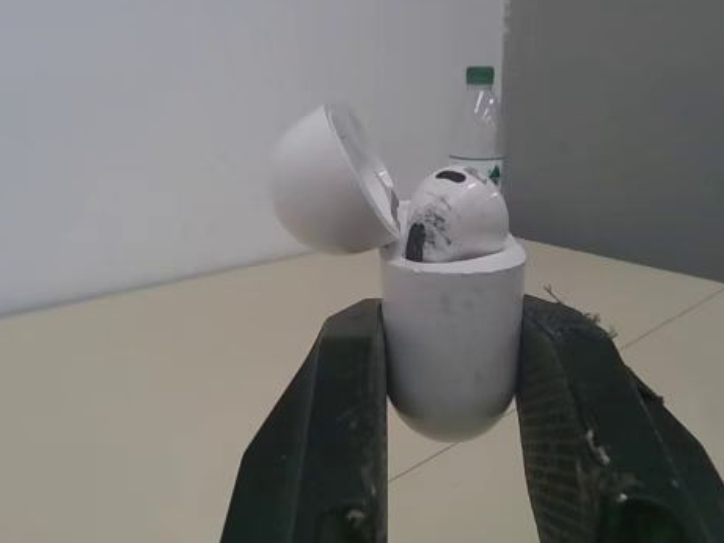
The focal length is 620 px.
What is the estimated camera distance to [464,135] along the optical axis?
0.695 metres

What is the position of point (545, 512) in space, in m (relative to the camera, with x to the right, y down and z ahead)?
(0.022, 0.029, 0.073)

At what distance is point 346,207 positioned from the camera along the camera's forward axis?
79mm

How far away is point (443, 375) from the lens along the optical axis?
0.083m

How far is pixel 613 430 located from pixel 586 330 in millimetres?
18

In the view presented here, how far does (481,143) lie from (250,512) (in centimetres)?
66.7

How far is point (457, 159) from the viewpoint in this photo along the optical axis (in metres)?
0.704

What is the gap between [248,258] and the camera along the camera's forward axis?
0.716m

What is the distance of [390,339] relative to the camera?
0.285 feet

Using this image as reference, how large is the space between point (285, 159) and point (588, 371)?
1.81 inches

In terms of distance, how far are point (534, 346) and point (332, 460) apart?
0.033m

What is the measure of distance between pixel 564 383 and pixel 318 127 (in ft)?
0.142

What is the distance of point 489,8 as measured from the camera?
2.780 ft

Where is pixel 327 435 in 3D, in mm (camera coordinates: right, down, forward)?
(-4, 17, 66)

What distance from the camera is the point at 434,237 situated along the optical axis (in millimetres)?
81

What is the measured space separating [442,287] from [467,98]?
2.138 ft

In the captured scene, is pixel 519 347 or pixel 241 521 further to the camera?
pixel 519 347

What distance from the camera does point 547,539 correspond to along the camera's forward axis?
7.3 centimetres

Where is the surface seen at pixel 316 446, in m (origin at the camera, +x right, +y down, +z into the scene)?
(-0.005, 0.018, 0.065)
